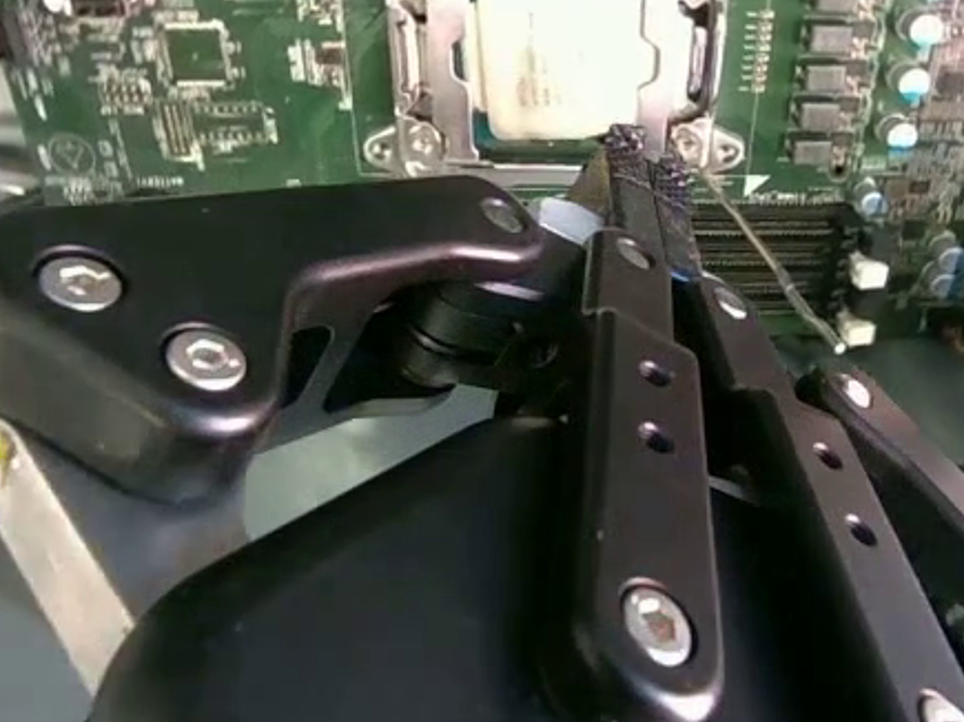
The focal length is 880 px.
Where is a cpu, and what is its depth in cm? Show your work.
Position in the image: (561, 49)
Edge pixels: (464, 54), (652, 54)
Size in pixels = 652 - 464 = 188 px
Real size ≈ 4.7 cm
Distance = focal length * real size / size in pixels = 880 * 4.7 / 188 = 22.0 cm
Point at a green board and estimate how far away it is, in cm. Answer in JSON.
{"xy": [191, 60], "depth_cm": 22.5}
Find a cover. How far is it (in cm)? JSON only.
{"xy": [437, 38], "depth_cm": 21.6}
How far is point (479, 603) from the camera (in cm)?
6.6
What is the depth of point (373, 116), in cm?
23.4
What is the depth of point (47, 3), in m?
0.204
